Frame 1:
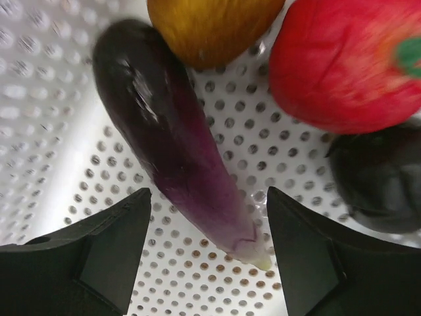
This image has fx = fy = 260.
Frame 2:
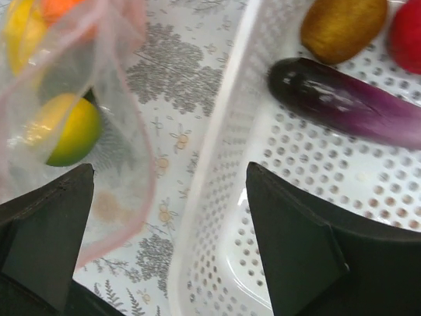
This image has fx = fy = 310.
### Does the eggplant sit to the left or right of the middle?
right

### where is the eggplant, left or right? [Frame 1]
left

